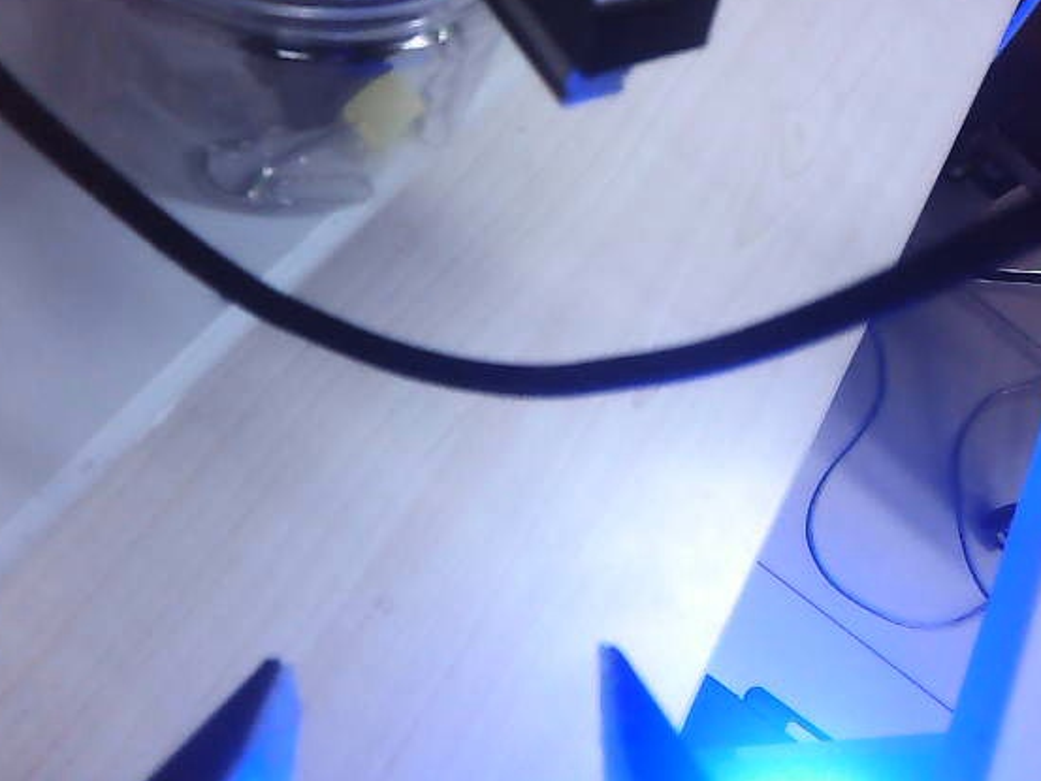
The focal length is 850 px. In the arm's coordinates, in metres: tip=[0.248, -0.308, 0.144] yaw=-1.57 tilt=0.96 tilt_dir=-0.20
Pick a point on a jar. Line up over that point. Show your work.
Jar: at (243, 93)
Spot straight below the gripper: (336, 700)
Error right in the image ≈ -0.038 m
Error up in the image ≈ 0.109 m
Image right, in the arm's axes = (cos(yaw), sin(yaw)) = (cos(-1.57), sin(-1.57)) = (0.001, -1.000)
Image up, in the arm's axes = (-sin(yaw), cos(yaw)) = (1.000, 0.001)
Move = error right * image right + error up * image up = -0.038 * (0.001, -1.000) + 0.109 * (1.000, 0.001) = (0.109, 0.038) m
New position = tip + move = (0.248, -0.308) + (0.109, 0.038) = (0.357, -0.270) m
Distance to move = sqrt(0.109^2 + 0.038^2) = 0.115 m
Lined up already (within 0.02 m)? 0.115 >= 0.02, so no
